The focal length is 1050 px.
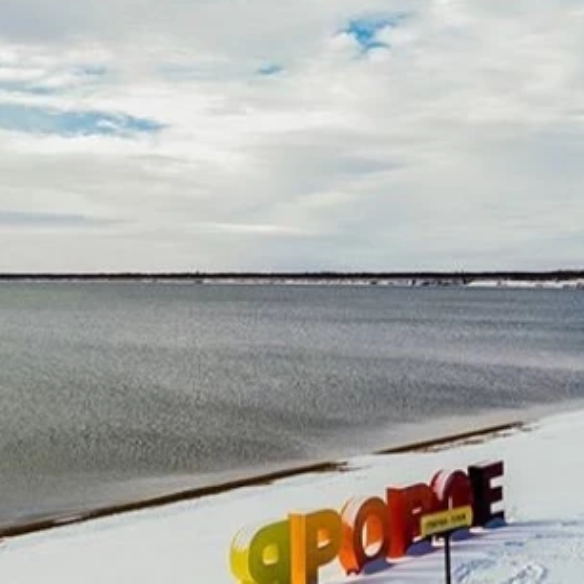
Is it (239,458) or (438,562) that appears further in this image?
(239,458)

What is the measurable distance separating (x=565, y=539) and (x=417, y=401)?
27577 mm

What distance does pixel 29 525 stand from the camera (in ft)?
74.7

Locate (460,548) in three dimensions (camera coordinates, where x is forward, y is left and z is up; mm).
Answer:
(15539, -2559, -3912)

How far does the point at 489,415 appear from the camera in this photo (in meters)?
39.4

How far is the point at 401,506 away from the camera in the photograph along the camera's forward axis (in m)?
15.3

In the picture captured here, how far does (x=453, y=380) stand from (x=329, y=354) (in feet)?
55.1

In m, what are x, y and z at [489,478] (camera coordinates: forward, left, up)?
(16.98, -3.27, -3.09)

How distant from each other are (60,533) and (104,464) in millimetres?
9352

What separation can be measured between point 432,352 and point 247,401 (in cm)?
2846

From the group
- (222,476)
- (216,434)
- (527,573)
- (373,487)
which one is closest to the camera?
(527,573)

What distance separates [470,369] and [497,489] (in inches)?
1568

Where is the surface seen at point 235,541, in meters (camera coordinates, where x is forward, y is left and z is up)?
(13.18, 0.72, -3.16)

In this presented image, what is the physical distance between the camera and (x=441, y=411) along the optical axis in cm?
4051

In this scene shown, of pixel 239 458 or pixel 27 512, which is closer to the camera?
pixel 27 512

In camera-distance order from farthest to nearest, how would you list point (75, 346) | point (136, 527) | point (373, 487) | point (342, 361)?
point (75, 346), point (342, 361), point (373, 487), point (136, 527)

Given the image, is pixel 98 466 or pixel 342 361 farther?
pixel 342 361

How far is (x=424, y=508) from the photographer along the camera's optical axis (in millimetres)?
15958

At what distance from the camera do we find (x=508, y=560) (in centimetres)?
1459

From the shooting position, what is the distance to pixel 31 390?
4613 cm

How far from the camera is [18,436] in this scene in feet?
114

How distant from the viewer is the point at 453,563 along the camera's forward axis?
14554 millimetres

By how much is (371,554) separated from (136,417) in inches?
964
